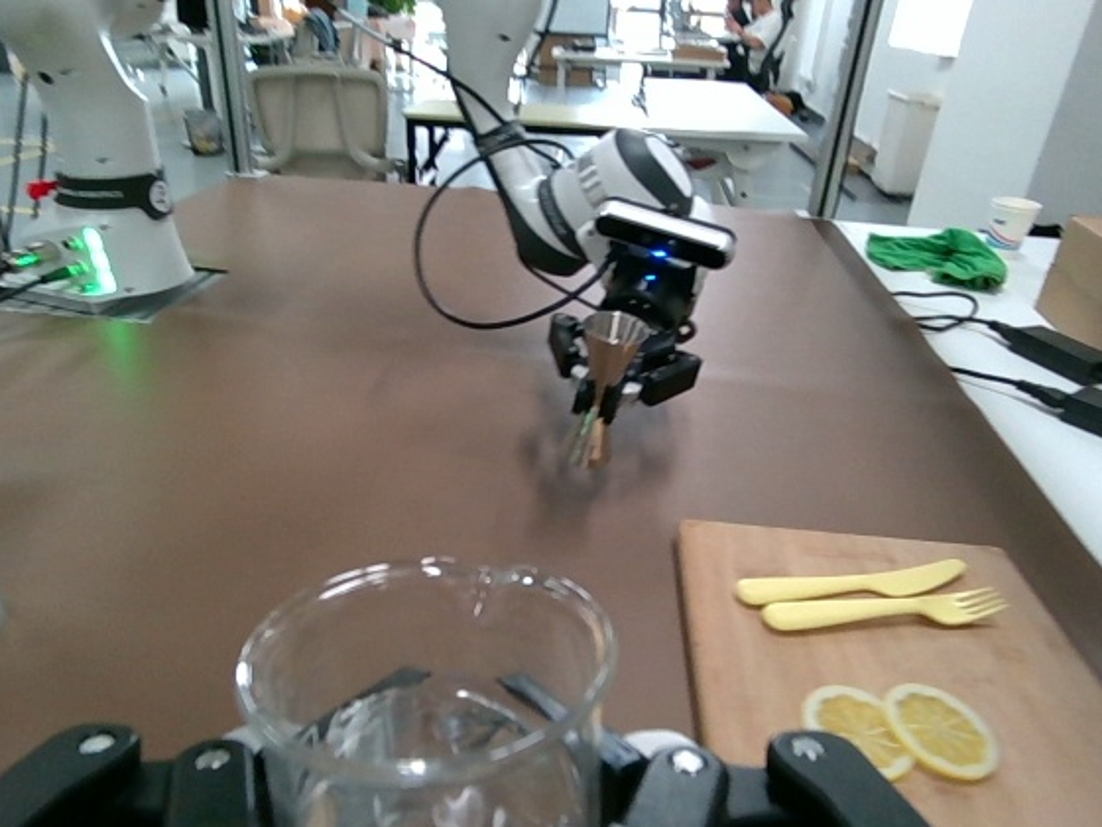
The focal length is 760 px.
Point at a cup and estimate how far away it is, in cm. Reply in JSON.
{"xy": [414, 764], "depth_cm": 10.7}
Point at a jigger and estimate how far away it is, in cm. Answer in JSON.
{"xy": [616, 335], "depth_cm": 56.2}
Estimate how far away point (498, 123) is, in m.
0.743
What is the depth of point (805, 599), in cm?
49.6
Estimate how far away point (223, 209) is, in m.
1.318
